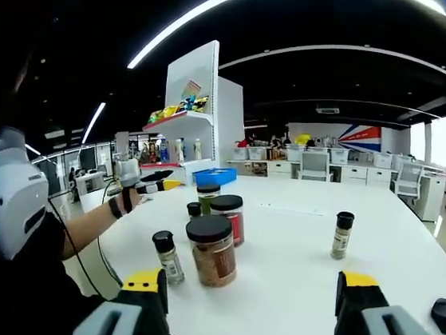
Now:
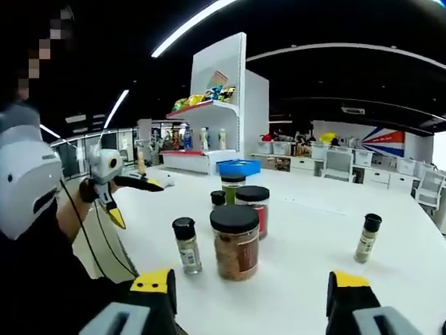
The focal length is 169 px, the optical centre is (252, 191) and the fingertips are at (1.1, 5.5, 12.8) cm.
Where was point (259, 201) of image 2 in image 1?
[233, 210]
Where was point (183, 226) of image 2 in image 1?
[162, 239]
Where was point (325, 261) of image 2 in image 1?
[304, 261]
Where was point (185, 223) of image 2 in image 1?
[164, 236]
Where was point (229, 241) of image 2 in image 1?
[206, 250]
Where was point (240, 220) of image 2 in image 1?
[214, 229]
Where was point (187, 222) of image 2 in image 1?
[165, 235]
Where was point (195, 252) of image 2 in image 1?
[175, 262]
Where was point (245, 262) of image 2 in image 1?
[223, 269]
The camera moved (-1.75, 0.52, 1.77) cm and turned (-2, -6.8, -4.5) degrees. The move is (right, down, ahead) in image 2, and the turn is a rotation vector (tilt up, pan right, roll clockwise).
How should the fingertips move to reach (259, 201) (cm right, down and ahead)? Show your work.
Match in image 1: (233, 210)
Lens distortion: small
Corrected for the turn = (233, 210) rotated by (2, 6.8, 4.5) degrees = (252, 203)
Parallax in x = 252 - 259 = -7 px, too small to triangulate
Depth: about 38.3 cm
Right of the camera = (x - centre x) * depth / focal length = (259 - 252) * 38.3 / 169 = 1.6 cm
Down from the camera = (y - centre y) * depth / focal length = (201 - 191) * 38.3 / 169 = 2.3 cm
Offset = (right, down, depth) - fingertips = (1.6, 2.3, 38.3) - (1.1, 5.5, 12.8) = (0.5, -3.2, 25.5) cm
Between the fingers? no
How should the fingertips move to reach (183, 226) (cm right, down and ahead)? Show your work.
Match in image 1: (162, 239)
Lens distortion: too large to triangulate
Depth: about 26.1 cm
Right of the camera: about -11.6 cm
Down from the camera: about 5.8 cm
Offset = (right, down, depth) - fingertips = (-11.6, 5.8, 26.1) - (1.1, 5.5, 12.8) = (-12.7, 0.3, 13.3) cm
Between the fingers? no
